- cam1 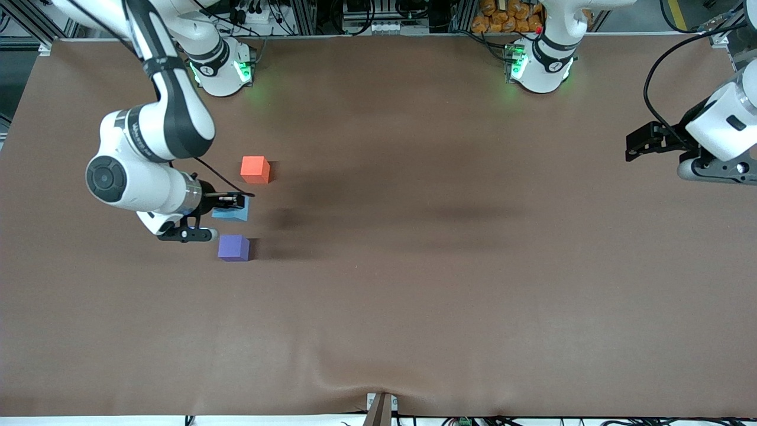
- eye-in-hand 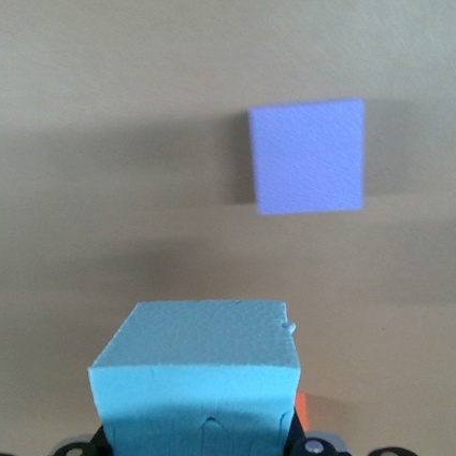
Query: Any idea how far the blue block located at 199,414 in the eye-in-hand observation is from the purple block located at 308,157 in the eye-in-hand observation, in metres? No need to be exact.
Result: 0.15
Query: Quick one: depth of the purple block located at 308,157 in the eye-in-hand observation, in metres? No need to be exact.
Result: 0.22
